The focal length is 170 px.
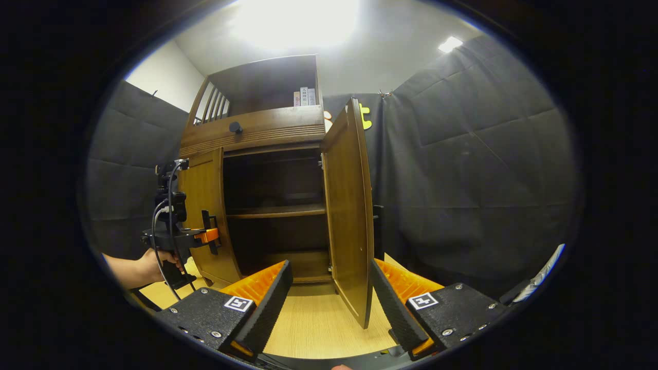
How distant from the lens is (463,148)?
1.724 feet

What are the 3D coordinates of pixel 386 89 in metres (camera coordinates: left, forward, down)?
(-0.536, 1.232, -1.070)

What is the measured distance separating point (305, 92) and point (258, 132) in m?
0.47

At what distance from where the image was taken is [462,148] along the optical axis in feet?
1.73

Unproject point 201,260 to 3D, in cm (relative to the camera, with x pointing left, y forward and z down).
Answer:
(48.5, 42.0, 30.6)

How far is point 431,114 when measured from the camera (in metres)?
0.68

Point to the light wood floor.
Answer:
[318, 318]

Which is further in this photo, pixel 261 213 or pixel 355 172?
pixel 261 213

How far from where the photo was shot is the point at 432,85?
61.2 centimetres

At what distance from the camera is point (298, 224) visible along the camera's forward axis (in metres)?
0.85

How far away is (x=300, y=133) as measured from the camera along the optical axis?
0.47 meters

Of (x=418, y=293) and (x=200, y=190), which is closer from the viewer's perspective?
(x=418, y=293)

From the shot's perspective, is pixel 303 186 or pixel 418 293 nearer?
pixel 418 293

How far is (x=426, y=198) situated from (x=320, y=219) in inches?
22.81

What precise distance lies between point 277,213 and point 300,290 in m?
0.41

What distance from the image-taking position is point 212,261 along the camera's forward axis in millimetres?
398

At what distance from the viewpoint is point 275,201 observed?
79.5cm

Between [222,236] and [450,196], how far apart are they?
0.89 metres
